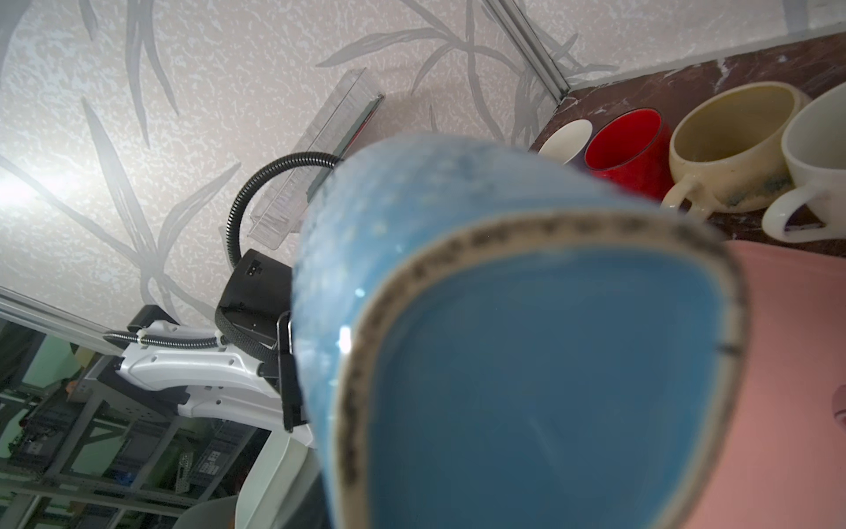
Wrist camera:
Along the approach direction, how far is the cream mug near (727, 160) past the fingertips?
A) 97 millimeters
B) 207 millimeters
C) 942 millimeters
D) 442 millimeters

B)

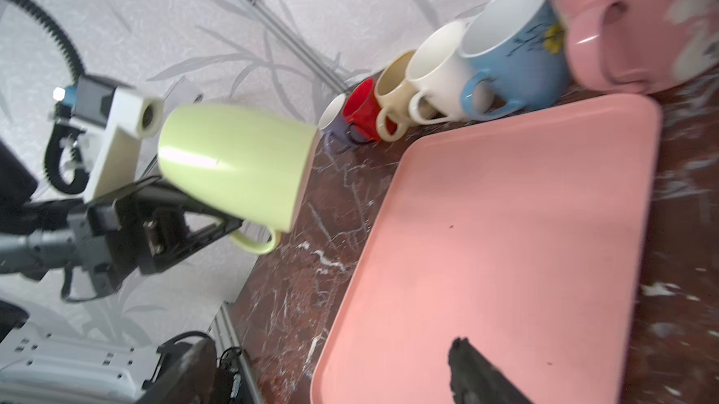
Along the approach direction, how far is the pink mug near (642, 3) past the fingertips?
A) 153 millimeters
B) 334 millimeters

A)

